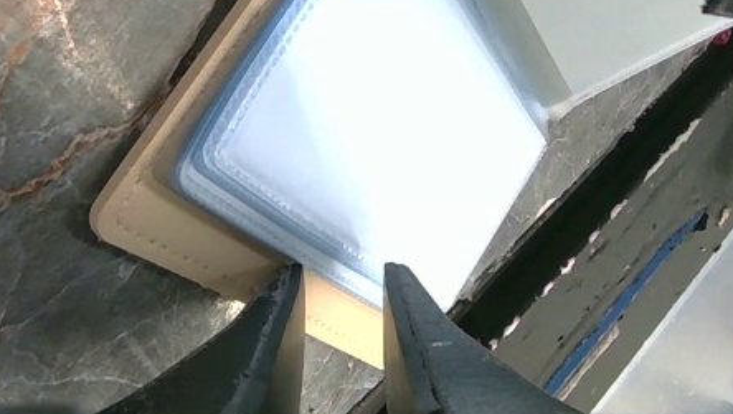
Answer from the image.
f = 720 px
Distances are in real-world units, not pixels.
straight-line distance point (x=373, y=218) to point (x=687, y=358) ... 35.8 cm
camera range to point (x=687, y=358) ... 44.0 cm
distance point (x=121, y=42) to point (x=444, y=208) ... 8.8 cm
